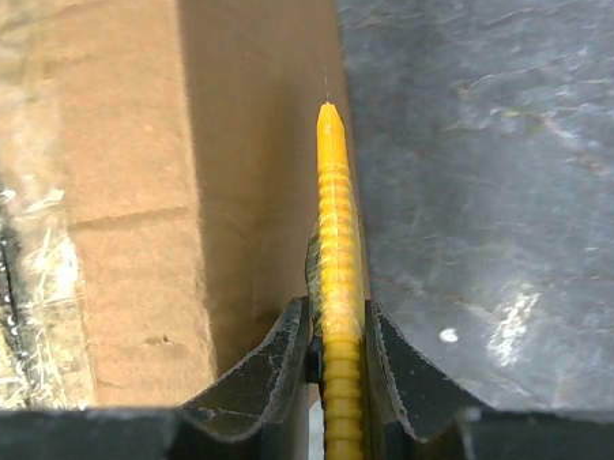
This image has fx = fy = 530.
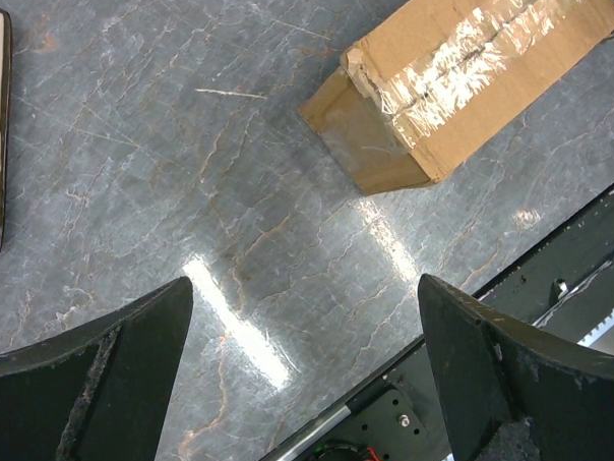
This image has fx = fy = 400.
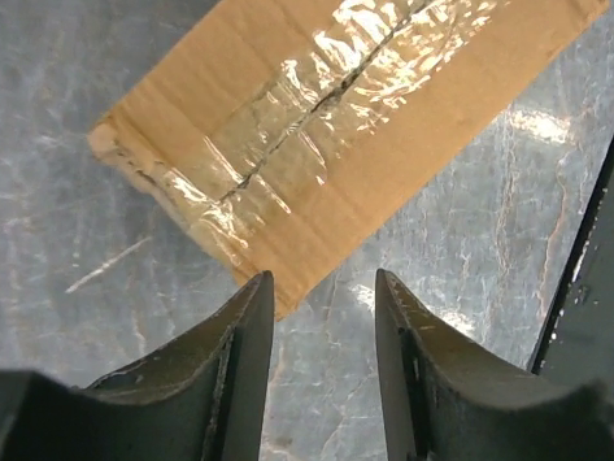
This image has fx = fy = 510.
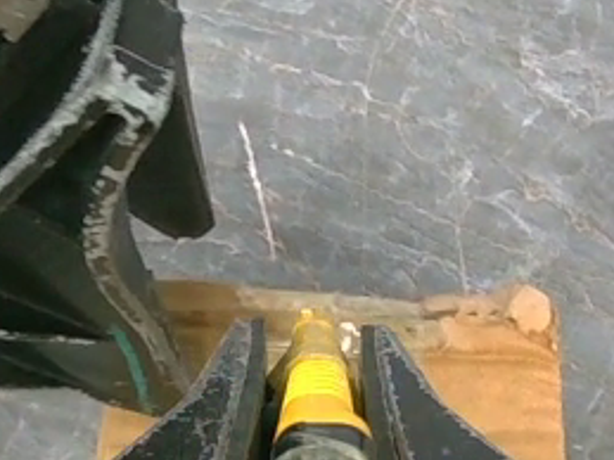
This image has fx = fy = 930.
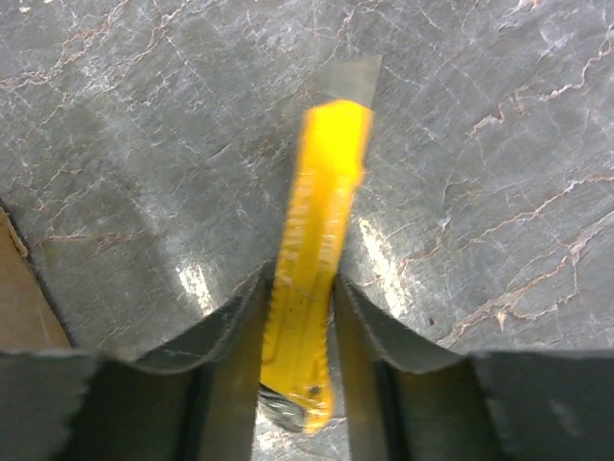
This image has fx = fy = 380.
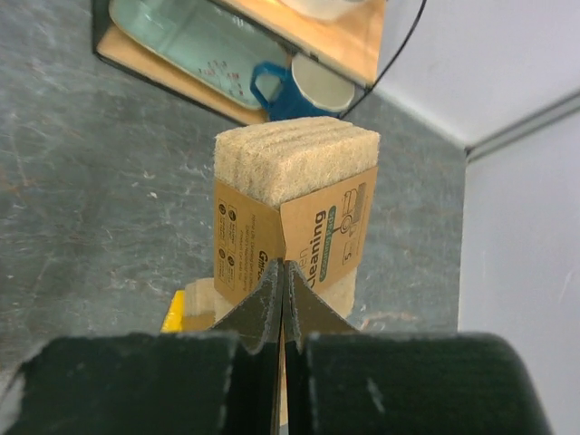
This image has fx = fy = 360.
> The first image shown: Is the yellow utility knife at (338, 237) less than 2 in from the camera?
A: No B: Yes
A
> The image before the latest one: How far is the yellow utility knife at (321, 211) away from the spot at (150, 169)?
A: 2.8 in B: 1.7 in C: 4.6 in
A
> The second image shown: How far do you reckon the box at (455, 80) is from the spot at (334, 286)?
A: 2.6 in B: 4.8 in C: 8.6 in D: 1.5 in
C
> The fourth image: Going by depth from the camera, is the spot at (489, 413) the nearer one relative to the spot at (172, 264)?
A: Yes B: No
A
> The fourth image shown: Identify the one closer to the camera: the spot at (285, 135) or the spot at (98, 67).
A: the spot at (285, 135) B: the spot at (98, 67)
B
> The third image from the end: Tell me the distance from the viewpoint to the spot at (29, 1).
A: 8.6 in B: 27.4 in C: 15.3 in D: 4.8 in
D
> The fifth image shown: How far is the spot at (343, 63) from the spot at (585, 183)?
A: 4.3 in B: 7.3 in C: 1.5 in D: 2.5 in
A
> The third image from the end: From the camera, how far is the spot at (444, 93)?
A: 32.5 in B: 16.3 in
B
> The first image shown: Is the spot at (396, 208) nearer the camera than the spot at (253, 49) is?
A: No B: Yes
A
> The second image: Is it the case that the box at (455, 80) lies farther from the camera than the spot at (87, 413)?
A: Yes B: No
A
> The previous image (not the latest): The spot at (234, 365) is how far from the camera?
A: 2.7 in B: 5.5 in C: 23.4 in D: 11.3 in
A
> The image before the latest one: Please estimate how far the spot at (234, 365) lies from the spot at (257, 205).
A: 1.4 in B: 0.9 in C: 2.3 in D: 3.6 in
D
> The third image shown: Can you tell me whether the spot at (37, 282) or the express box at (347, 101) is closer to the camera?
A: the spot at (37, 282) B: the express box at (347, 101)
B
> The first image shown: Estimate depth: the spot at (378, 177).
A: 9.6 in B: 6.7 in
A
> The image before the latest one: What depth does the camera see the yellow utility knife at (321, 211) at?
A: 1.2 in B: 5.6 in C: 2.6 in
B
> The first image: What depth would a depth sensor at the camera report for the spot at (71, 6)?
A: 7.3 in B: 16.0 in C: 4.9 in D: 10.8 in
C
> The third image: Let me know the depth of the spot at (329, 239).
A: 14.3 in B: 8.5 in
B
